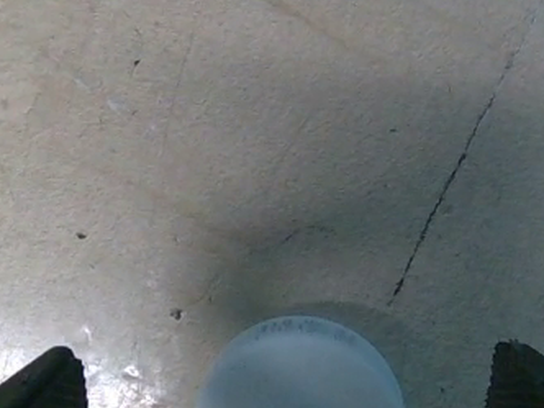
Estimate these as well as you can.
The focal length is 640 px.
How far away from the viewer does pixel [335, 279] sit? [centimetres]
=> Looks like 12.5 centimeters.
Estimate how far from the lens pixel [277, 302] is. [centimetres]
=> Depth: 12.7 centimeters.
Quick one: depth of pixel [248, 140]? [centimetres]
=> 12.5 centimeters or so.
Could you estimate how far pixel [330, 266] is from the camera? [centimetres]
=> 12.5 centimeters from the camera.
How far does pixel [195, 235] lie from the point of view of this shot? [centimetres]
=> Depth: 12.7 centimeters.
